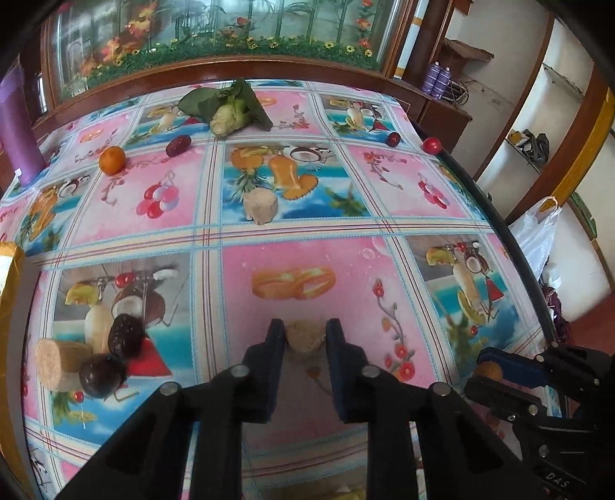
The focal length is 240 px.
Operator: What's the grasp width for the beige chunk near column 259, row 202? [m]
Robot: It's about 0.024 m across.
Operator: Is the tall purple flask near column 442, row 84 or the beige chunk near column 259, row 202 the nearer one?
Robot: The beige chunk sits closer.
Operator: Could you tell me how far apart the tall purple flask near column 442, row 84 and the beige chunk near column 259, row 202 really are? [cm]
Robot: Around 135.7 cm, point to point.
